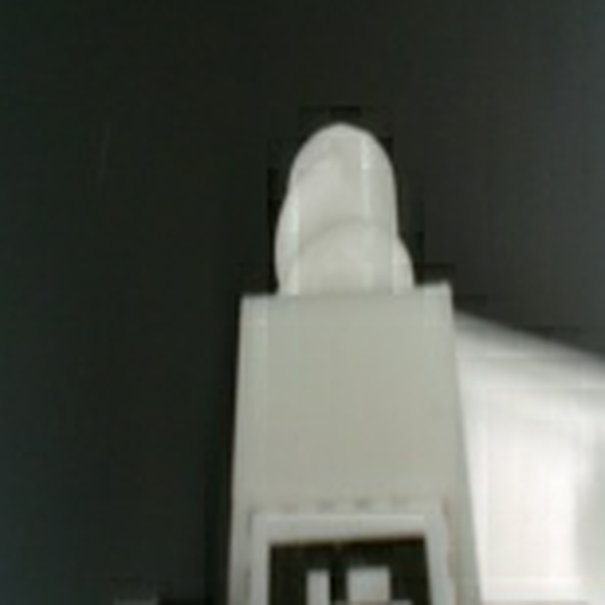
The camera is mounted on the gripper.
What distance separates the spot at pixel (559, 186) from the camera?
0.229 metres.

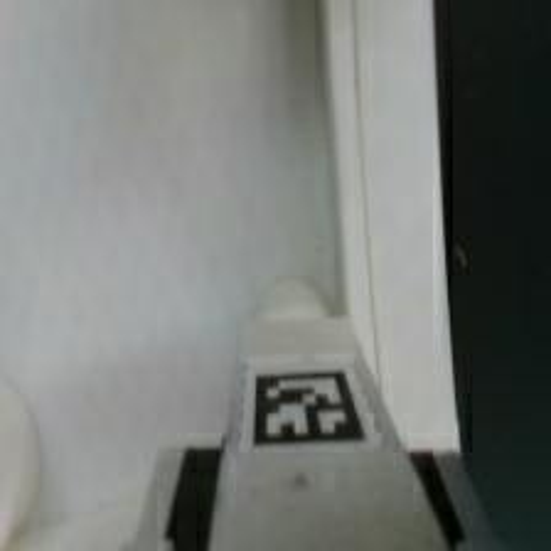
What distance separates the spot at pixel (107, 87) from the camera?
0.137 metres.

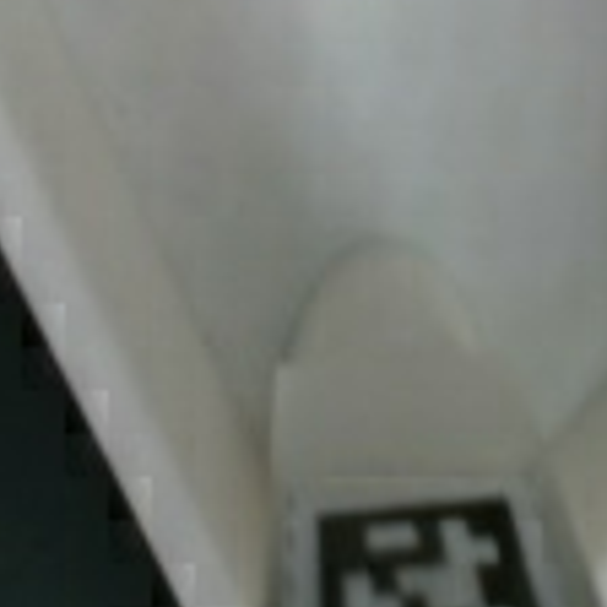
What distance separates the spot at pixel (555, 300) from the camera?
0.136 metres.

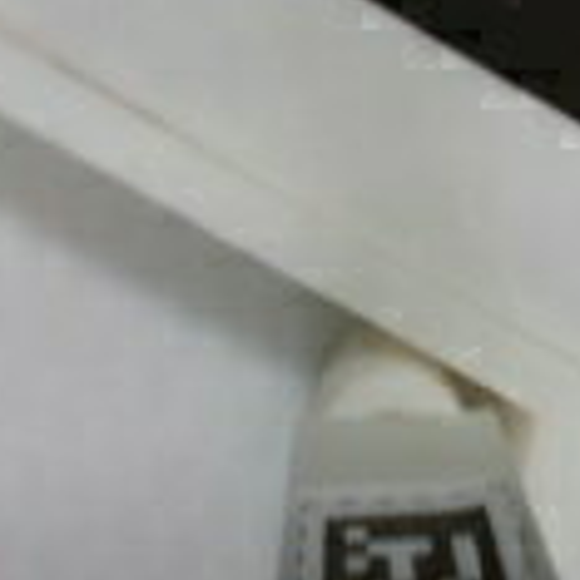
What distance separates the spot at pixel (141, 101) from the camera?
0.126 metres.

